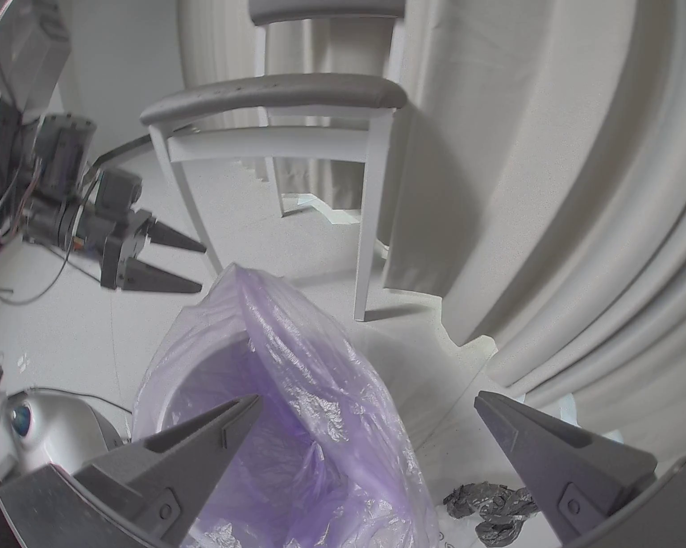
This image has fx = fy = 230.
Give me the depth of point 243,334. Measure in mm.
231 millimetres or so.
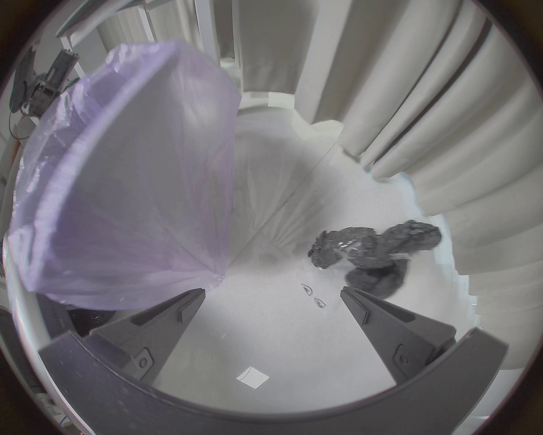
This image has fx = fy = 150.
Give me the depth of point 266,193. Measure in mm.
284 millimetres or so.
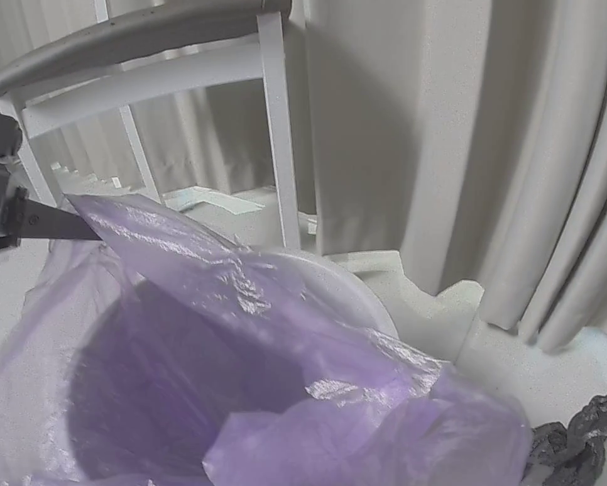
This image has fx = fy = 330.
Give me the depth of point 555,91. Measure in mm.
287 millimetres or so.
